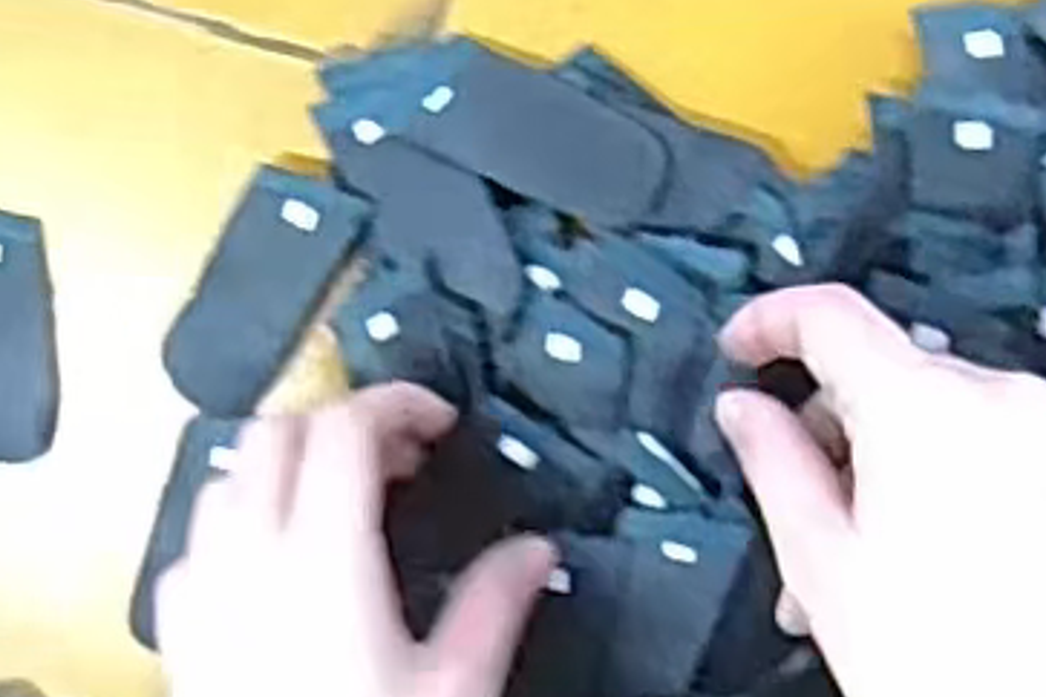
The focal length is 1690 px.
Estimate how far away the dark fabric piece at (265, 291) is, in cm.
46.8
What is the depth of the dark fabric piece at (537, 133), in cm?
45.5
